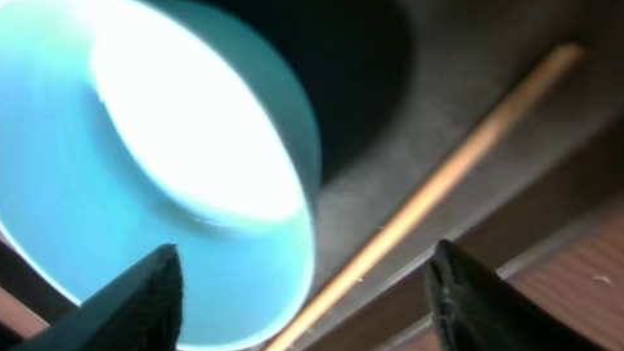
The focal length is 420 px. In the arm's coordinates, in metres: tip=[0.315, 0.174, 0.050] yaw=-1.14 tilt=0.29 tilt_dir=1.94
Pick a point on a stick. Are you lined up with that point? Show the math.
Stick: pixel (564, 57)
Where the gripper would land: (346, 163)
Gap right in the picture ~ 0.057 m
Gap up in the picture ~ 0.043 m
Picture right, in the arm's axes = (cos(yaw), sin(yaw)) = (cos(-1.14), sin(-1.14)) = (0.418, -0.909)
Picture up, in the arm's axes = (-sin(yaw), cos(yaw)) = (0.909, 0.418)
Move = gap right * picture right + gap up * picture up = 0.057 * (0.418, -0.909) + 0.043 * (0.909, 0.418) = (0.063, -0.034) m
Target = tip + move = (0.315, 0.174) + (0.063, -0.034) = (0.378, 0.140) m
Length of the move = sqrt(0.063**2 + (-0.034)**2) = 0.072 m
Lined up (within 0.02 m)? 0.072 >= 0.02, so no
